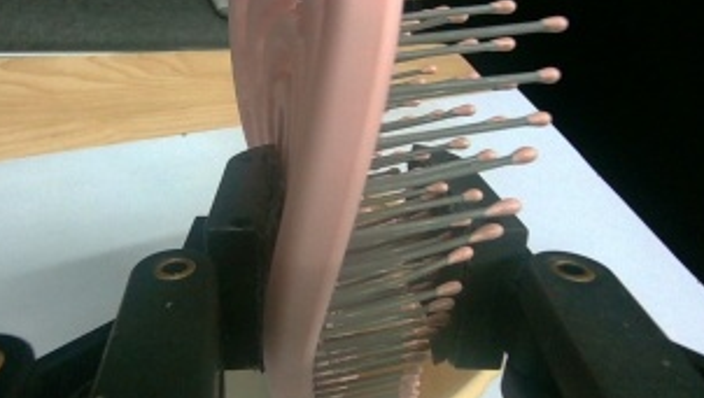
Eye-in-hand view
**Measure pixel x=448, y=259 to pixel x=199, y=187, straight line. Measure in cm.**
It comes to 22.9 cm.

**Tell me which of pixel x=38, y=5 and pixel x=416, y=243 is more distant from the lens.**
pixel x=38, y=5

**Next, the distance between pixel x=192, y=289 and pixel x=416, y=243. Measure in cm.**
Roughly 3.6 cm.

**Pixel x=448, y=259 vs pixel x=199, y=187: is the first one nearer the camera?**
Yep

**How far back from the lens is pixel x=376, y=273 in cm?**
Depth: 8.3 cm.

